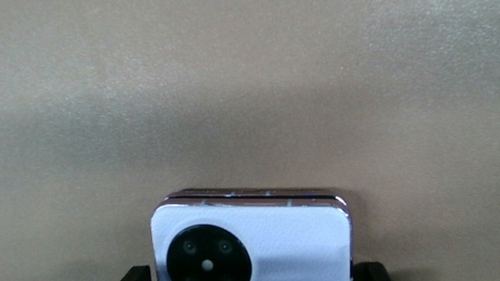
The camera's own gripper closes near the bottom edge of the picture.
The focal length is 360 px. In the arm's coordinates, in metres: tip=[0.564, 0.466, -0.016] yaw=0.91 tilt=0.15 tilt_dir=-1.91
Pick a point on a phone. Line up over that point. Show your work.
Phone: at (252, 279)
Going straight down, the gripper lands at: (257, 271)
Offset right in the picture ≈ 0.005 m
Offset up in the picture ≈ 0.016 m, ignoring height (the point only appears below the landing spot because of the viewpoint)
Picture right, in the arm's axes = (cos(yaw), sin(yaw)) = (cos(0.91), sin(0.91)) = (0.614, 0.790)
Picture up, in the arm's axes = (-sin(yaw), cos(yaw)) = (-0.790, 0.614)
Move = offset right × picture right + offset up × picture up = 0.005 × (0.614, 0.790) + 0.016 × (-0.790, 0.614) = (-0.010, 0.014) m
Goal = tip + move = (0.564, 0.466) + (-0.010, 0.014) = (0.554, 0.480) m
Distance to move = √((-0.010)² + 0.014²) = 0.017 m
Lined up before moving (within 0.02 m)? 0.017 < 0.02, so yes
